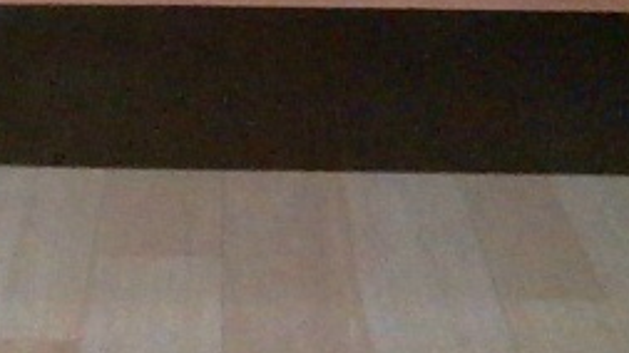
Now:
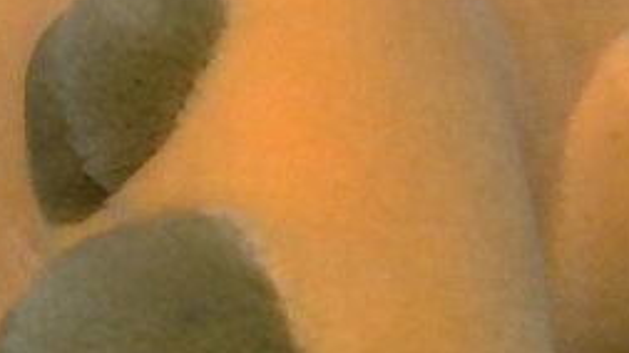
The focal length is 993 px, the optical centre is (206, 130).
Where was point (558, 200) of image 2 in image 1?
out of view
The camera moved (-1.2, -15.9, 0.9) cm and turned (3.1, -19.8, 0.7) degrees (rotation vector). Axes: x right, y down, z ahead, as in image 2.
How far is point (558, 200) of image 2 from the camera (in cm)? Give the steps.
Same point in image 1: out of view, so can't triangulate
Depth ~ 11.2 cm
